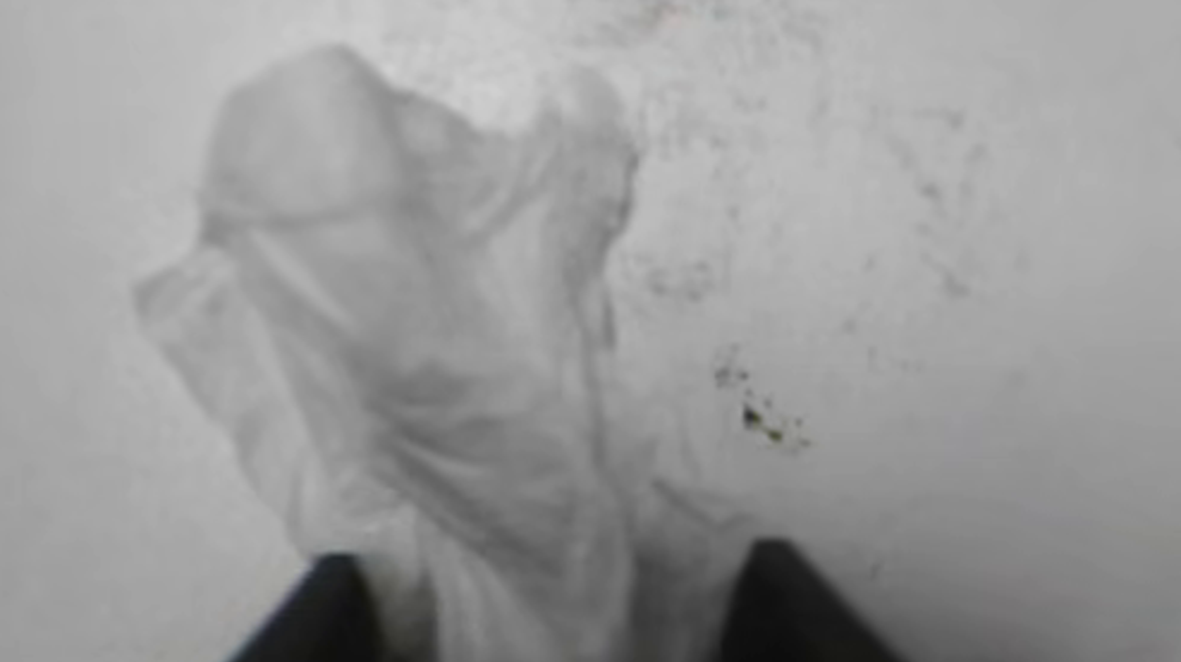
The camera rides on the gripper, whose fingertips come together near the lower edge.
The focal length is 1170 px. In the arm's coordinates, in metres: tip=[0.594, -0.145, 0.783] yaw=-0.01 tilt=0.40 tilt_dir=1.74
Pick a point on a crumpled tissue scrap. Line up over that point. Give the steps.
Crumpled tissue scrap: at (433, 472)
Going straight down, the gripper lands at: (555, 652)
Error right in the image ≈ -0.009 m
Error up in the image ≈ 0.021 m
Image right, in the arm's axes = (cos(yaw), sin(yaw)) = (cos(-0.01), sin(-0.01)) = (1.000, -0.010)
Image up, in the arm's axes = (-sin(yaw), cos(yaw)) = (0.010, 1.000)
Move = error right * image right + error up * image up = -0.009 * (1.000, -0.010) + 0.021 * (0.010, 1.000) = (-0.009, 0.021) m
Goal = tip + move = (0.594, -0.145) + (-0.009, 0.021) = (0.585, -0.124) m
Distance to move = sqrt((-0.009)^2 + 0.021^2) = 0.023 m
Lined up to begin with (within 0.02 m)? 0.023 >= 0.02, so no
